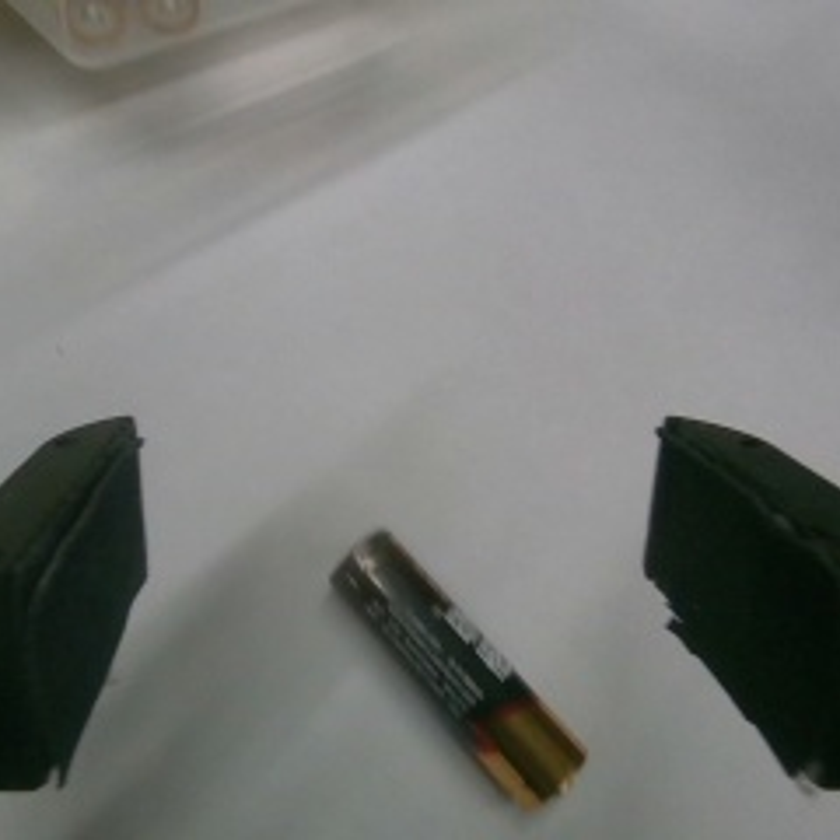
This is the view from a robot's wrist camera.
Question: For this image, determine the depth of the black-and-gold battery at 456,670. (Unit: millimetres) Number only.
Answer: 122

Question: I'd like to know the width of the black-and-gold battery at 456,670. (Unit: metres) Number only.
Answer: 0.013

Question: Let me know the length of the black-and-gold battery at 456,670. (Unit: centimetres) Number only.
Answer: 4.9

